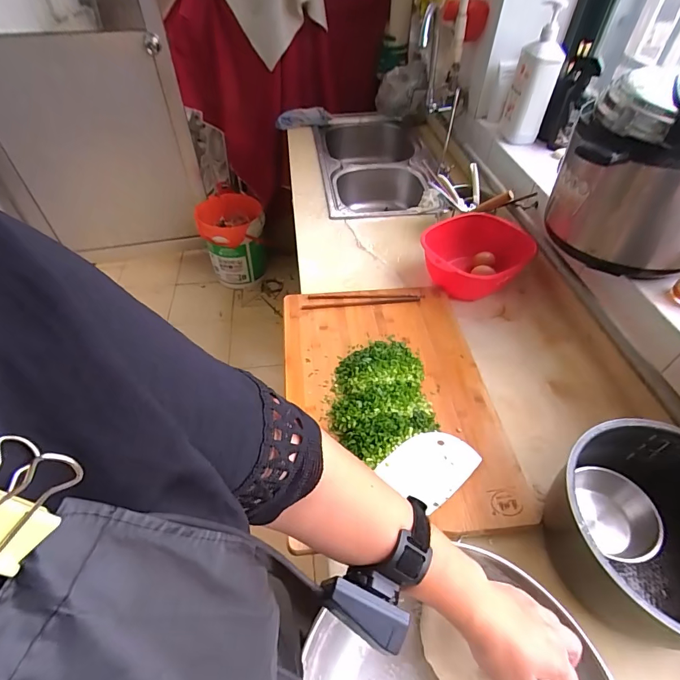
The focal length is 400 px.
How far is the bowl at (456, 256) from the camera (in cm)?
87.8
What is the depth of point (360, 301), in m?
0.815
